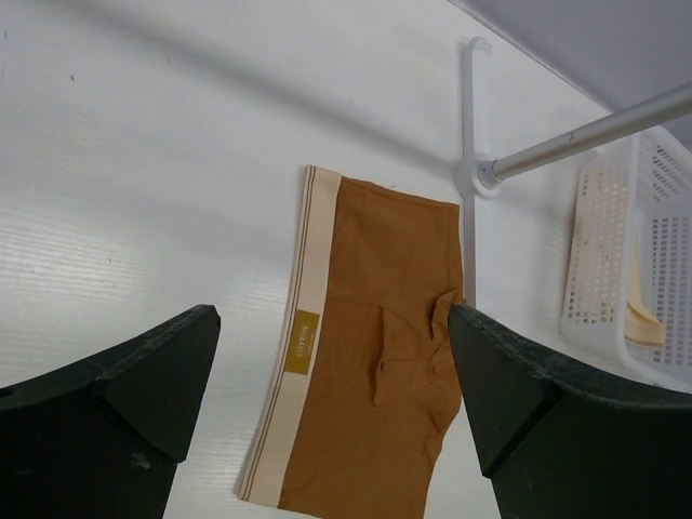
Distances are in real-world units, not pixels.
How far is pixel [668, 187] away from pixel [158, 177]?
76.3cm
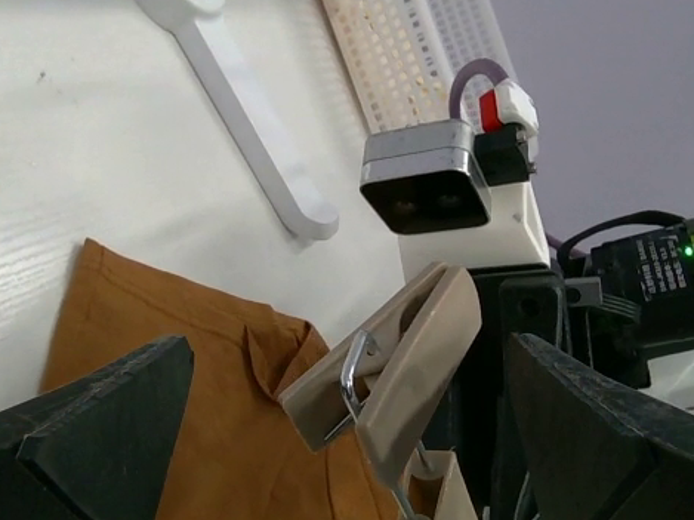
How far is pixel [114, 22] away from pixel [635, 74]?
62.1cm
